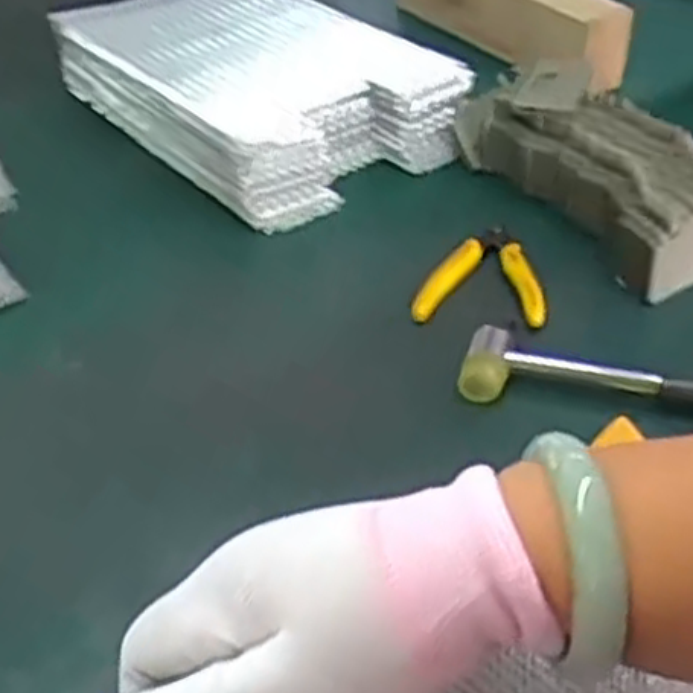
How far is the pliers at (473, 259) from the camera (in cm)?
66.1
